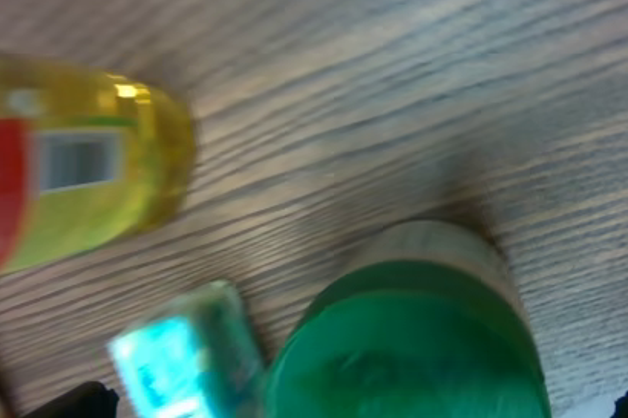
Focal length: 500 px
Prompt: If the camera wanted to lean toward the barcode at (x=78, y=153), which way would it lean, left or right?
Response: left

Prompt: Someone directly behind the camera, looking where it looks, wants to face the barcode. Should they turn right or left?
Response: left

